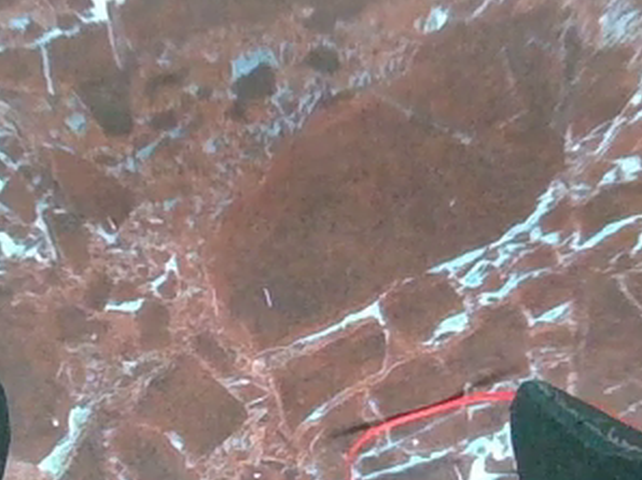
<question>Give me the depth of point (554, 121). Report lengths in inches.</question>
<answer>The depth is 12.3 inches.</answer>
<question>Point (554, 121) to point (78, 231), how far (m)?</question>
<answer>roughly 0.180 metres</answer>
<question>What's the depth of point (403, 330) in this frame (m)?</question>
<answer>Estimated at 0.304 metres.</answer>
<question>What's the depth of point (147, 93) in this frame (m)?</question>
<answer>I'd say 0.322 metres.</answer>
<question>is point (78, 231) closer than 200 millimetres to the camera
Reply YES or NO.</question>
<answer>NO</answer>
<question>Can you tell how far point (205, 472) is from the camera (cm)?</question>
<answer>I'd estimate 30.2 centimetres.</answer>
